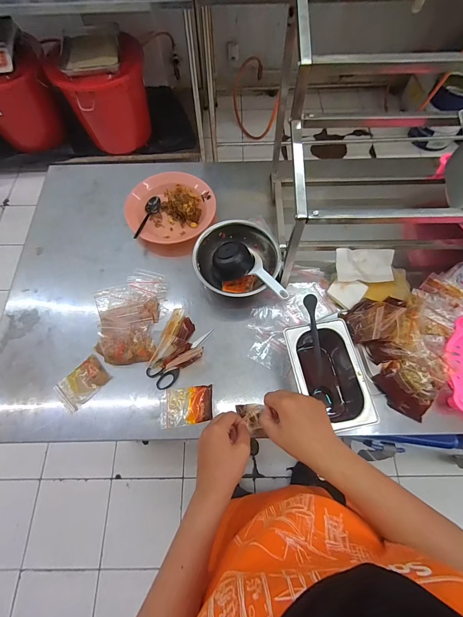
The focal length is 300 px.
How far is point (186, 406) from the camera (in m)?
0.56
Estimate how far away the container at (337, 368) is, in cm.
53.5
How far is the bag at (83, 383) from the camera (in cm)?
57.5
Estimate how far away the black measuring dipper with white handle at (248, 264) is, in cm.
61.7
